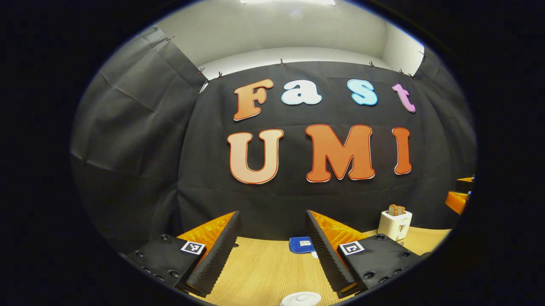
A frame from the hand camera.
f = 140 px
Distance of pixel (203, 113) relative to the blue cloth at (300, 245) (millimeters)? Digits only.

1028

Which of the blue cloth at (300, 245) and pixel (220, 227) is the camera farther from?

blue cloth at (300, 245)

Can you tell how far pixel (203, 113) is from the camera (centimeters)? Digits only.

76.8

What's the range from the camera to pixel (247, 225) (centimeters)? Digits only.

64.6

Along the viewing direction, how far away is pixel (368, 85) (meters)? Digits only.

0.629

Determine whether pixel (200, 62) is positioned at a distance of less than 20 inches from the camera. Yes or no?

no

